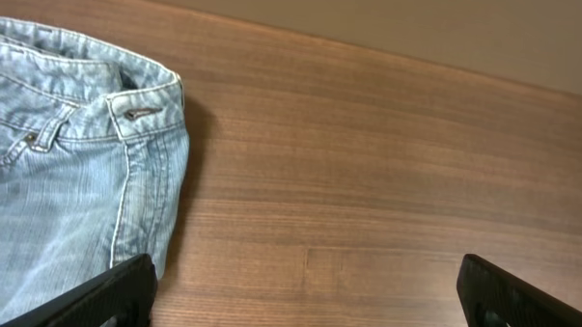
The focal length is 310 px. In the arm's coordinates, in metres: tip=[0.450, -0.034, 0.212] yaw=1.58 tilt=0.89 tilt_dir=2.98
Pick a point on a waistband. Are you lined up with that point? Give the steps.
Waistband: at (87, 91)
Where the gripper would land if lowered vertically: (256, 288)
Gap right in the picture ≈ -0.168 m
Gap up in the picture ≈ 0.159 m
Picture right, in the arm's axes = (cos(yaw), sin(yaw)) = (cos(1.58), sin(1.58)) = (-0.009, 1.000)
Picture up, in the arm's axes = (-sin(yaw), cos(yaw)) = (-1.000, -0.009)
Move = gap right × picture right + gap up × picture up = -0.168 × (-0.009, 1.000) + 0.159 × (-1.000, -0.009) = (-0.157, -0.169) m
Goal = tip + move = (0.450, -0.034) + (-0.157, -0.169) = (0.293, -0.203) m
Distance to move = √((-0.157)² + (-0.169)²) = 0.231 m
Lined up (within 0.02 m)? 0.231 ≥ 0.02, so no
